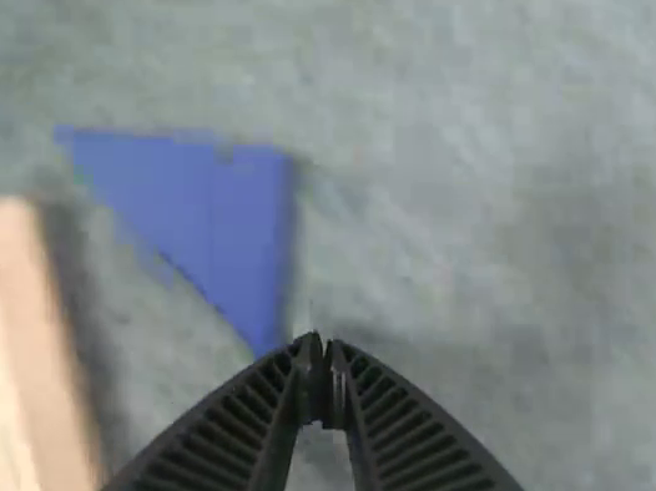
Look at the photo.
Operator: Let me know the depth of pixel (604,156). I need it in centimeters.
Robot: Estimated at 15.1 centimeters.
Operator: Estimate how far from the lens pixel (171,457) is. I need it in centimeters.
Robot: 8.9 centimeters from the camera.
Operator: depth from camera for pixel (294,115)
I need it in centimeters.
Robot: Around 13.8 centimeters.
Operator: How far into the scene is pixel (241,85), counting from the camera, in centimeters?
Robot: That's 13.6 centimeters.
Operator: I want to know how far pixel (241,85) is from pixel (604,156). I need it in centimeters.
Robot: Roughly 9.8 centimeters.
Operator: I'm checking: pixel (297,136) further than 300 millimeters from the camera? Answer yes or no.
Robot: No
